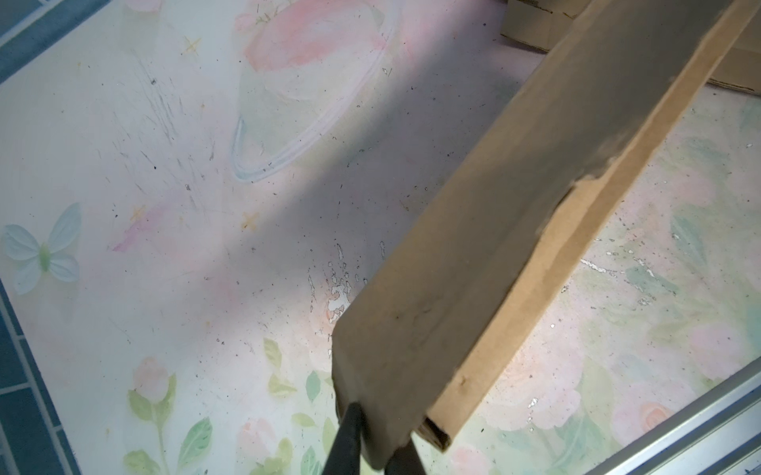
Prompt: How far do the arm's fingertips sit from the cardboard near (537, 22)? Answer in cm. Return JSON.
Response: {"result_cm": 38.2}

